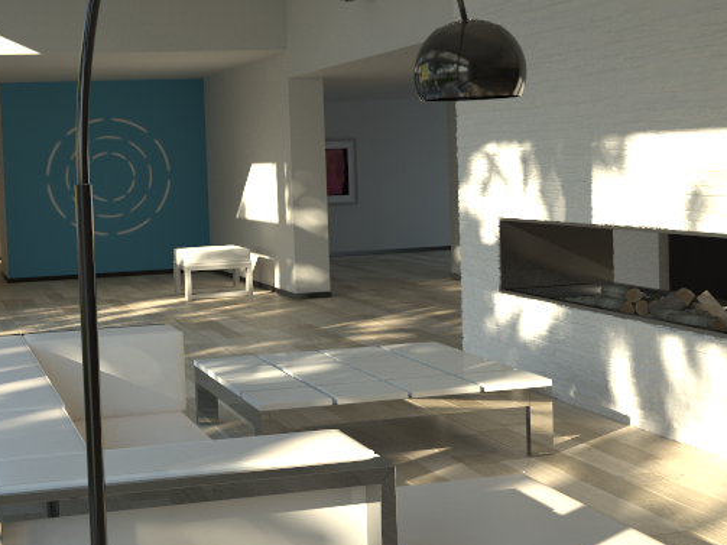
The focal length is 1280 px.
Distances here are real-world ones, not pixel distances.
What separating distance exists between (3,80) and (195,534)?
38.2 ft

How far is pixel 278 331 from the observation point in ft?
30.3

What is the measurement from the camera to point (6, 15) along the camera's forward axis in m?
10.3

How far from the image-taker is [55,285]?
1340 cm

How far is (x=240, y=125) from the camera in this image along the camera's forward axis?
1287 cm

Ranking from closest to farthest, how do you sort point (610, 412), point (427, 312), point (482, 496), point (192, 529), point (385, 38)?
point (192, 529) → point (482, 496) → point (610, 412) → point (385, 38) → point (427, 312)

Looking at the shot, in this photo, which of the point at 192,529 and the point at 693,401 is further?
the point at 693,401

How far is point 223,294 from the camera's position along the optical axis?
1164 centimetres

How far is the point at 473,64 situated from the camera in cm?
313

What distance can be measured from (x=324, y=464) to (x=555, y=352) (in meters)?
4.12

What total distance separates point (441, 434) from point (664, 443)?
0.93m

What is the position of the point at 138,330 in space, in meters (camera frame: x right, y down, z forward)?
(-0.79, 0.20, 4.48)

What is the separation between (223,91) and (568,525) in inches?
431

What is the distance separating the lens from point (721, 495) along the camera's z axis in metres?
4.66

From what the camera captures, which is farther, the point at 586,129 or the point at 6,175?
the point at 6,175

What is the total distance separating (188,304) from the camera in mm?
11219

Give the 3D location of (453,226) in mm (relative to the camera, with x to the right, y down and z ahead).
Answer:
(877, -461, 12806)

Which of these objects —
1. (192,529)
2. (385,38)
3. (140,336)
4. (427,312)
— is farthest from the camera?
(427,312)

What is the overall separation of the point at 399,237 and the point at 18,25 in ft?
23.4

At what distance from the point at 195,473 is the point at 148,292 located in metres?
10.1

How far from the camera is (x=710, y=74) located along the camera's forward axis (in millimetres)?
5110

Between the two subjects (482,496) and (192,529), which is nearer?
(192,529)

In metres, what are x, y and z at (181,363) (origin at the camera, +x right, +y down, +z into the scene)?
(-0.63, 0.32, 4.43)
